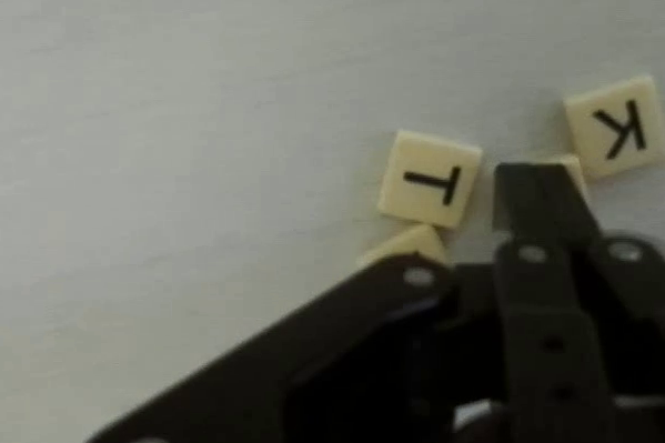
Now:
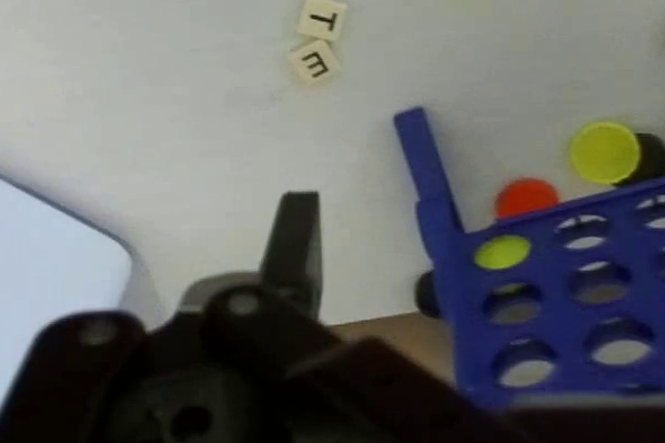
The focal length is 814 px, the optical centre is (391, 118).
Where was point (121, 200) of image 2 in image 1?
out of view
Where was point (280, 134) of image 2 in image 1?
hidden
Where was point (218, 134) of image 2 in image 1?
hidden
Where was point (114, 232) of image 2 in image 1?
out of view
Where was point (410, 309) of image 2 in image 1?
out of view
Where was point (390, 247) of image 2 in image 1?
out of view
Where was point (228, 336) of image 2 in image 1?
on the gripper
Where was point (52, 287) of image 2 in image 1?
out of view
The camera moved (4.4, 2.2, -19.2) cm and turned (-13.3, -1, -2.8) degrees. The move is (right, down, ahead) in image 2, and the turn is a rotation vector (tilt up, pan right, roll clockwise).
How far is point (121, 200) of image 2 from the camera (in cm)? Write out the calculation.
In image 1: out of view, so can't triangulate
Depth ≈ 42.3 cm
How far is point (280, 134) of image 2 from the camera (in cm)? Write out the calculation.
In image 1: hidden, so can't triangulate
Depth ≈ 40.3 cm
